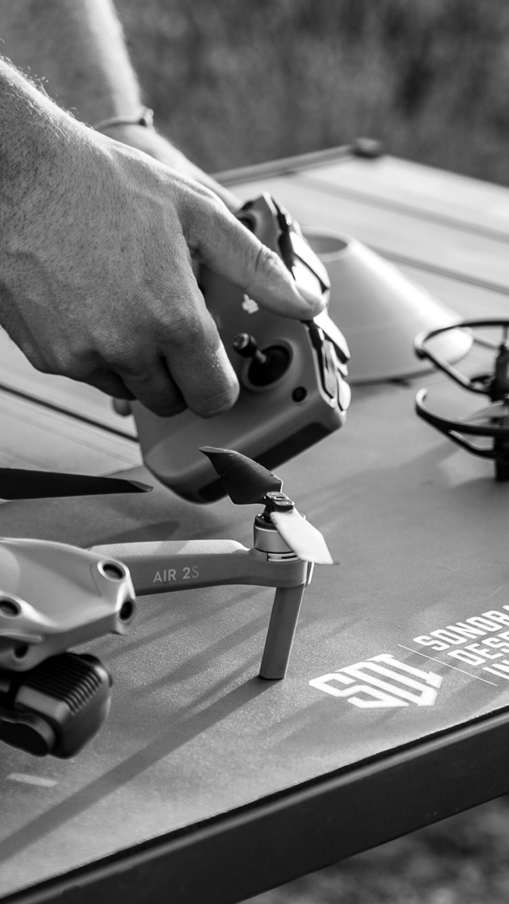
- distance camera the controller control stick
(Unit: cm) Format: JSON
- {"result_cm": 82.1}
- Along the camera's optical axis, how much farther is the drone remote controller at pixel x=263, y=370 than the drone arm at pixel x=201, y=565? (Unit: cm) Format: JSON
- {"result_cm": 15.1}
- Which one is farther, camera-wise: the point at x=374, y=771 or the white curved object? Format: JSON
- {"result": "white curved object"}
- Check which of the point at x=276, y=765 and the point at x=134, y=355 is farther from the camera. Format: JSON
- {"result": "point at x=134, y=355"}
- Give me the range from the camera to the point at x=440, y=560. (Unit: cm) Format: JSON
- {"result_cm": 76.9}
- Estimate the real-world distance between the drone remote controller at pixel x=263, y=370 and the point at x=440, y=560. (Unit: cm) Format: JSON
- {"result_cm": 12.4}
